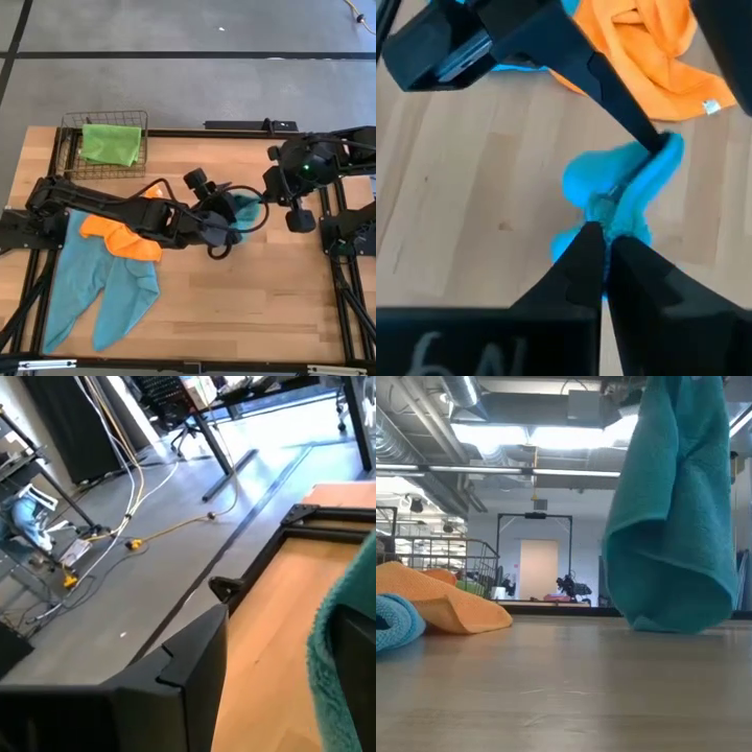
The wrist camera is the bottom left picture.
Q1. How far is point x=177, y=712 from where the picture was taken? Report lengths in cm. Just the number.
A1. 6.2

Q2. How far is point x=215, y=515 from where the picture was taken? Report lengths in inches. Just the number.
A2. 108.8

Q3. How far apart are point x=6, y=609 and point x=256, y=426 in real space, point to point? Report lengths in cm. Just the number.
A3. 300.4

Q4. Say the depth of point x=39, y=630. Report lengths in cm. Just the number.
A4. 303.3

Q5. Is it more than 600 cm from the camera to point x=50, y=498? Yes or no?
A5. no

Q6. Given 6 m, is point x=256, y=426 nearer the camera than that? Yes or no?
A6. yes

